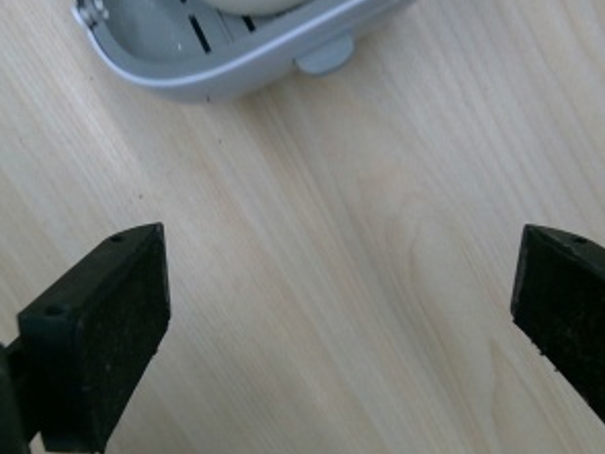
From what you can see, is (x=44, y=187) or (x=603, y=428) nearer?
(x=44, y=187)

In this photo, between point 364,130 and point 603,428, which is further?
point 603,428

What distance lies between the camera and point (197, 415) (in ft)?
0.71

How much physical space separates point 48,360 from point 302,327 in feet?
0.50

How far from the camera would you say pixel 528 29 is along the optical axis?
0.630 ft

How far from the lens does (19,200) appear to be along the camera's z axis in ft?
0.65

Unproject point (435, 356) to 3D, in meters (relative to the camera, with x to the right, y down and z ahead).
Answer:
(0.064, 0.062, 0.215)

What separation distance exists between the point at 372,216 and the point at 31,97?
158mm

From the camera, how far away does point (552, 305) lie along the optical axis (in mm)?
86

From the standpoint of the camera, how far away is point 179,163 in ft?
0.64

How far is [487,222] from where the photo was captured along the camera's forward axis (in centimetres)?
20.5

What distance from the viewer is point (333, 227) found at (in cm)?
20.3

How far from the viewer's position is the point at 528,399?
22.0 centimetres

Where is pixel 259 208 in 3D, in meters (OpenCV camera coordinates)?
(-0.019, -0.008, 0.201)

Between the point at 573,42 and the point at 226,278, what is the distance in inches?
7.35

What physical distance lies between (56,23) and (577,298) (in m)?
0.21

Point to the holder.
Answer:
[208, 70]

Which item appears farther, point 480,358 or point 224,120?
point 480,358
